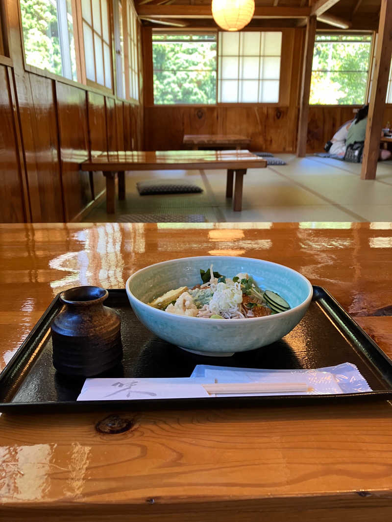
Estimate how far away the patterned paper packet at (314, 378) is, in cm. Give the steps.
Edges: (190, 377), (363, 377)
Actual span ≈ 18.9 cm
Span in the image = 363 − 190 = 173 px
Focal length ≈ 410 px
Depth = focal length × actual span / span in the image = 410 × 18.9 / 173 = 44.8 cm
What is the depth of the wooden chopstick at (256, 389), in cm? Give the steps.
Edges: (204, 390), (309, 387)
Actual span ≈ 10.6 cm
Span in the image = √((309 − 204)² + (390 − 387)²) = 105 px
Depth = focal length × actual span / span in the image = 410 × 10.6 / 105 = 41.4 cm
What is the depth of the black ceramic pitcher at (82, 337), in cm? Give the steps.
Edges: (86, 285), (86, 378)
Actual span ≈ 10.0 cm
Span in the image = 378 − 285 = 93 px
Depth = focal length × actual span / span in the image = 410 × 10.0 / 93 = 44.1 cm
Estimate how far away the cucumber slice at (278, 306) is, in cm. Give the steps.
Edges: (267, 304), (289, 307)
Actual span ≈ 3.1 cm
Span in the image = √((289 − 267)² + (307 − 304)²) = 22 px
Depth = focal length × actual span / span in the image = 410 × 3.1 / 22 = 57.8 cm
